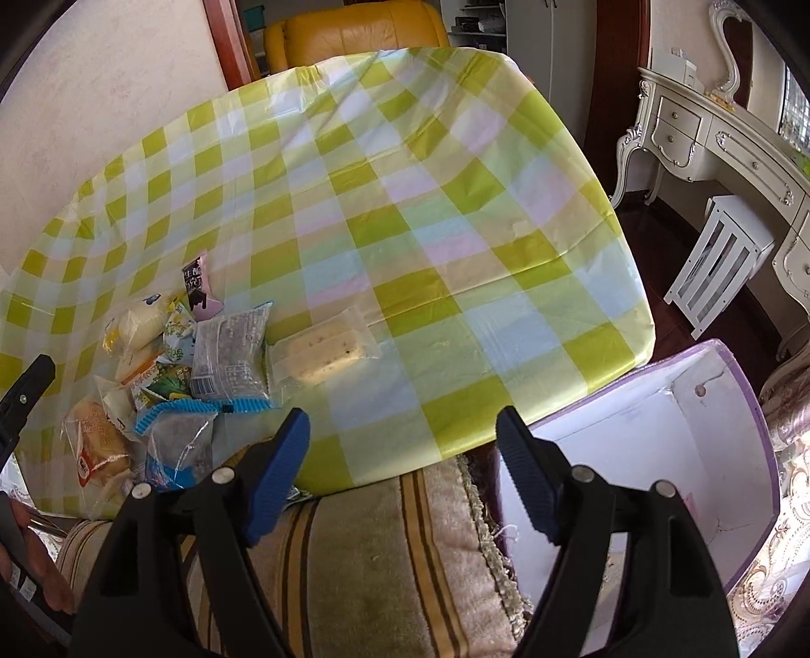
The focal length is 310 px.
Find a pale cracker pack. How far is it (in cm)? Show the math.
Pixel: (319, 355)
Endpoints: (267, 380), (368, 328)
Apparent size = √((368 − 267)² + (380 − 328)²) = 114 px
True size ≈ 8.1 cm
Distance from the camera = focal length × true size / apparent size = 310 × 8.1 / 114 = 22.0 cm
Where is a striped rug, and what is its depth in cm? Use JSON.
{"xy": [385, 557], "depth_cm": 12.6}
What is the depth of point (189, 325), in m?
0.224
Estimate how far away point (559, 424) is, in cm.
24.1
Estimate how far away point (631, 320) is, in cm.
21.1
